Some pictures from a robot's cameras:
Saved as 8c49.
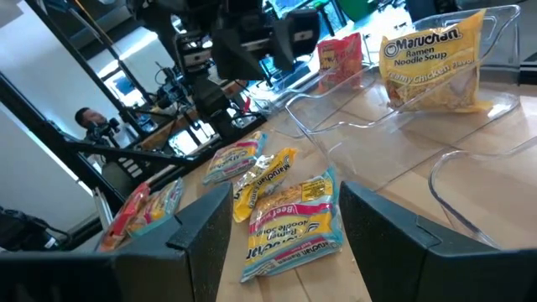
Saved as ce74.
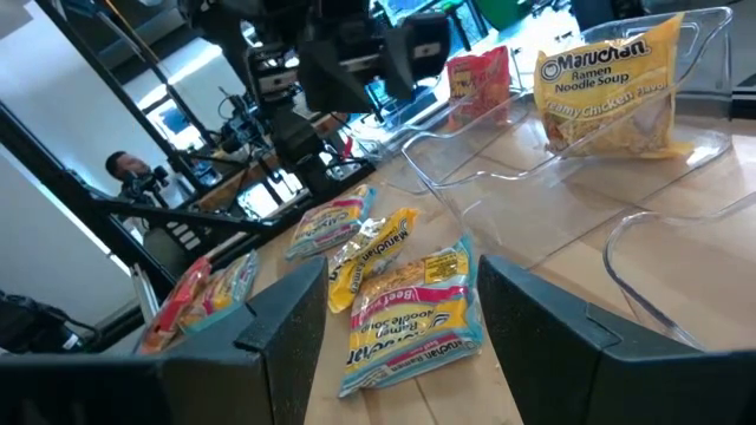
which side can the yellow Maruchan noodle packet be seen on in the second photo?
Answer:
right
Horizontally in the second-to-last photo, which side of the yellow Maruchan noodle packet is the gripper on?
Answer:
left
